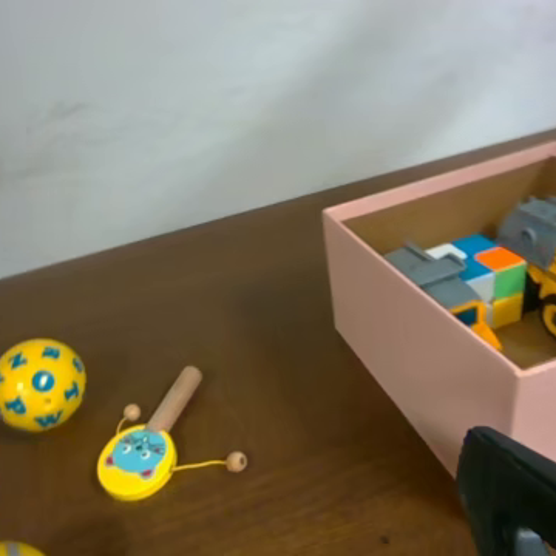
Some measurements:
If this photo were flipped top-to-bottom, on which side would the one-eyed yellow ball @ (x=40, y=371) appear, right or left?
Left.
After turning this image 90 degrees to the right, is the one-eyed yellow ball in the top or bottom half?
Top.
